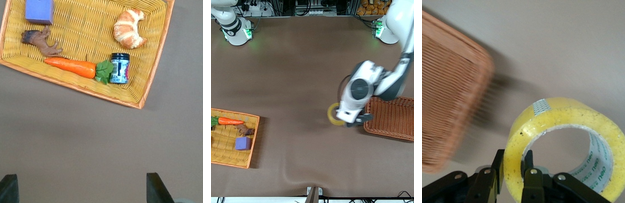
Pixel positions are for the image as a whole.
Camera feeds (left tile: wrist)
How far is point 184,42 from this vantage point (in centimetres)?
60.2

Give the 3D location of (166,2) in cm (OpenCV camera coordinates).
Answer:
(16.3, -24.9, 54.6)

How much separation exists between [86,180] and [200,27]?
535 mm

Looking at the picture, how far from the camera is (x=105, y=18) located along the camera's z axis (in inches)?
23.16

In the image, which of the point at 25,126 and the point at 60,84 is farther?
the point at 25,126

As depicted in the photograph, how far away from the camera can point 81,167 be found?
24.92 inches

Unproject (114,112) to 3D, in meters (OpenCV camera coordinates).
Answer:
(0.036, 0.030, 0.619)

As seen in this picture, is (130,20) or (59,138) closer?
(130,20)

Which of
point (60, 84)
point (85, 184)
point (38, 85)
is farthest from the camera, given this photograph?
point (85, 184)

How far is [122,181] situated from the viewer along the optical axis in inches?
25.39

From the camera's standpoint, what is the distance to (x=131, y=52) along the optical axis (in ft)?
1.983

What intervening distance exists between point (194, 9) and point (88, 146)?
47.9 cm

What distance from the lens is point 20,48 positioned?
0.582 metres

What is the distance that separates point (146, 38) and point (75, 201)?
507 millimetres

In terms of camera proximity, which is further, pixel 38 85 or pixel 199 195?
pixel 199 195

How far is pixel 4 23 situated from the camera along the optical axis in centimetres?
51.3

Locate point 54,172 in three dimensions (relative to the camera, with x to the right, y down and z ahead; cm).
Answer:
(-13.7, 20.4, 63.1)

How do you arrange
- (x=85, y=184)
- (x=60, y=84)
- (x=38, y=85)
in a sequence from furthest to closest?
1. (x=85, y=184)
2. (x=38, y=85)
3. (x=60, y=84)

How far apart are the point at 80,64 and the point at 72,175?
31.8cm

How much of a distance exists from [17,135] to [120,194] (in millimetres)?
344

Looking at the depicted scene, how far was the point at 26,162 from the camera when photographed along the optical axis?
624 millimetres

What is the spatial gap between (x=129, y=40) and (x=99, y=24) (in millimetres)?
98

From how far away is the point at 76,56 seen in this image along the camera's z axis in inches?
23.55
